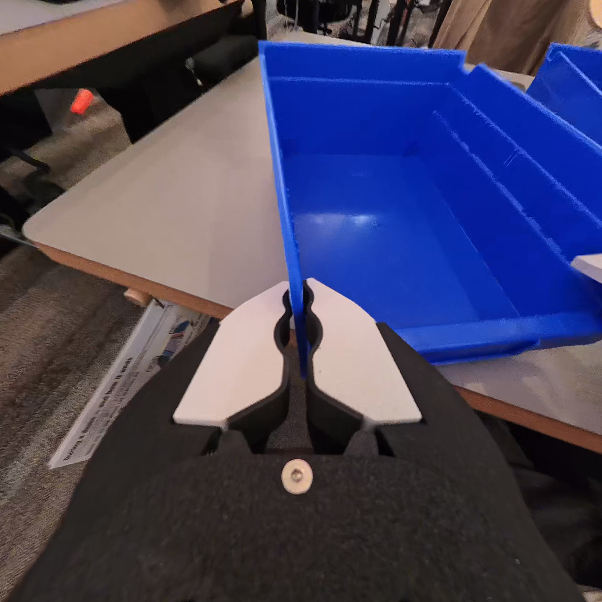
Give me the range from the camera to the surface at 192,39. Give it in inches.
16.7in
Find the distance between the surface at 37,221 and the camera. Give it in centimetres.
23.6cm
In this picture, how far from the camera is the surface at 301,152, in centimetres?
31.3cm
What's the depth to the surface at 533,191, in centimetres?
19.5cm
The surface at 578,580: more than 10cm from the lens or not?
yes
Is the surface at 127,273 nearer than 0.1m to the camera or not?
no
